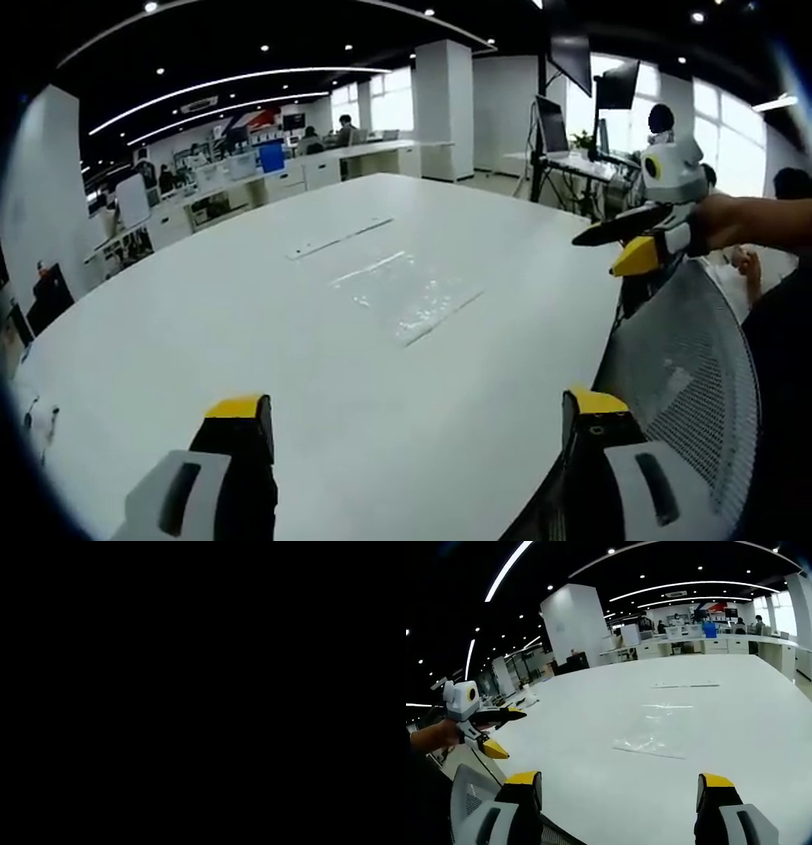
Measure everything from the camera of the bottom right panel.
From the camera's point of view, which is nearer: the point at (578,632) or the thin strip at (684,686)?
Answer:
the thin strip at (684,686)
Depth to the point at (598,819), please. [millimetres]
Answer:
approx. 175 millimetres
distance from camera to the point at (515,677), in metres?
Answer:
approx. 5.431 metres
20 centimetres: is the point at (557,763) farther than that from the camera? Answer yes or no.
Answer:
yes
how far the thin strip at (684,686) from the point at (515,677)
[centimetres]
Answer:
approx. 655.8 centimetres
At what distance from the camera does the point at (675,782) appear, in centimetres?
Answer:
approx. 20.3 centimetres
